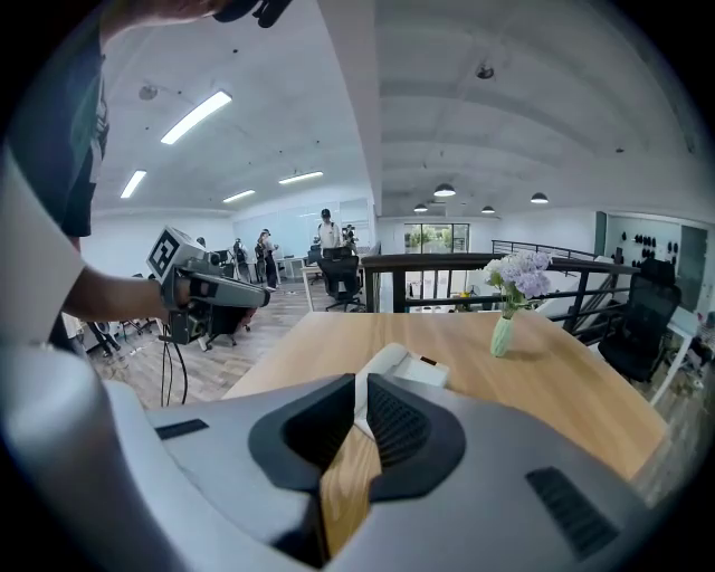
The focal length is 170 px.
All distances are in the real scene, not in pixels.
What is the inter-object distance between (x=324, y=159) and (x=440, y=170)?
10.962 ft

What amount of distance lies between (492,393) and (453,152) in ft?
17.170

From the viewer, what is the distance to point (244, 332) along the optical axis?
219.8cm

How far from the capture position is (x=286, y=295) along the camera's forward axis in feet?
12.352

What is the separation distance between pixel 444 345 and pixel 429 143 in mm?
4695

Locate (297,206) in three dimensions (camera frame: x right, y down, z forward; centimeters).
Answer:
(-188.6, -254.8, 461.0)

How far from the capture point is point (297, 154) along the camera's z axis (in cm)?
351.5

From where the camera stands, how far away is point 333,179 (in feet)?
13.708

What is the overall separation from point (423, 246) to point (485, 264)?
606.0cm

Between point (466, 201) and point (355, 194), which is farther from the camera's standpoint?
point (466, 201)

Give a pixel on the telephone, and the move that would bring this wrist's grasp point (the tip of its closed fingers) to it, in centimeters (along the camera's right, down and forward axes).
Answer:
(403, 368), offset (10.7, 12.5, 25.4)

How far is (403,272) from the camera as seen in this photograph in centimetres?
78.2

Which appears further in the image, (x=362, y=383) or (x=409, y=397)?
(x=362, y=383)

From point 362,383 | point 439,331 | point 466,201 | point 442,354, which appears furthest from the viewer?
point 466,201

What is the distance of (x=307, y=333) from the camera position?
25.91 inches

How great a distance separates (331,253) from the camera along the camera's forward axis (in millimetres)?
1952

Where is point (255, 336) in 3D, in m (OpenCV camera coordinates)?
(-1.455, 0.641, 2.080)

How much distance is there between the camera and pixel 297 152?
3441mm
